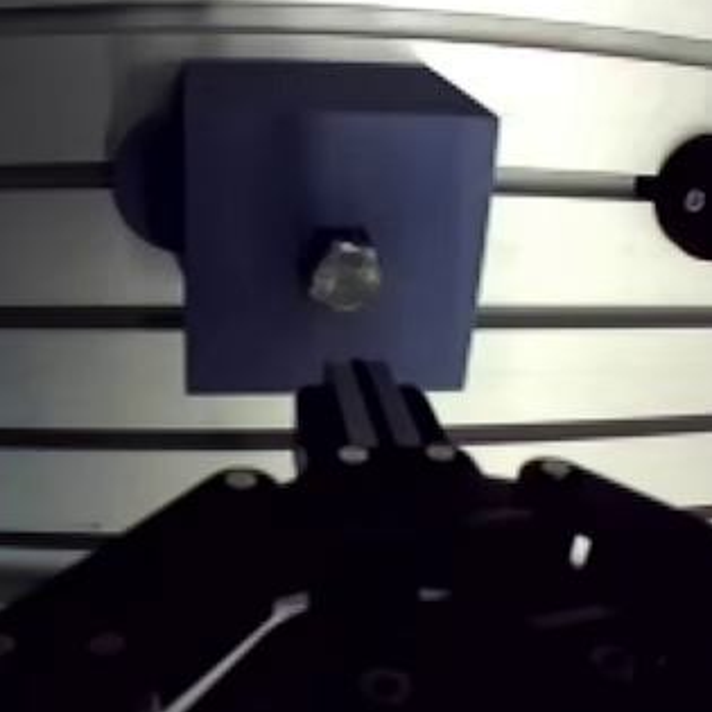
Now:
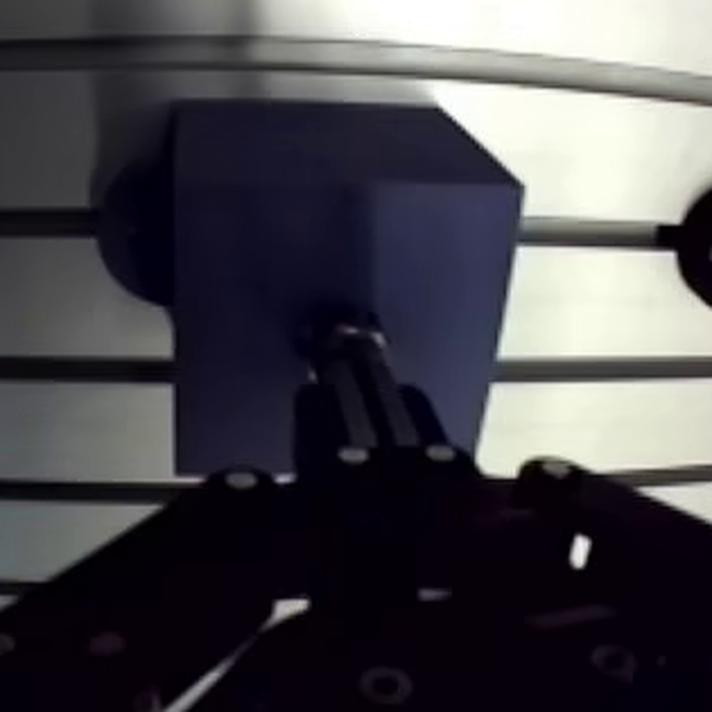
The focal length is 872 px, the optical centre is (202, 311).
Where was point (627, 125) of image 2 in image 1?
[601, 82]
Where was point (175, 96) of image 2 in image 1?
[185, 56]
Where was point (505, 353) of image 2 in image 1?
[486, 299]
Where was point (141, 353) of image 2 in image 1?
[154, 301]
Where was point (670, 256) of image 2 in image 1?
[647, 206]
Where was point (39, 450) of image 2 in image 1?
[54, 398]
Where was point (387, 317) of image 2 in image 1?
[379, 240]
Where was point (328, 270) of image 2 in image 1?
[325, 195]
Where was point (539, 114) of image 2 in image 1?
[518, 71]
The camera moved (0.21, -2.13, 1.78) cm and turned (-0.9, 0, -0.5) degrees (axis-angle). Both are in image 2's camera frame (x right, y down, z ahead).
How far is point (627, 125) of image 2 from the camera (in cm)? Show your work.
Same point in image 1: (601, 82)
Lens distortion: too large to triangulate
Depth ≈ 23.7 cm
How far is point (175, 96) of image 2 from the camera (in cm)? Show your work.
Same point in image 1: (185, 56)
Lens distortion: too large to triangulate
Depth ≈ 23.5 cm
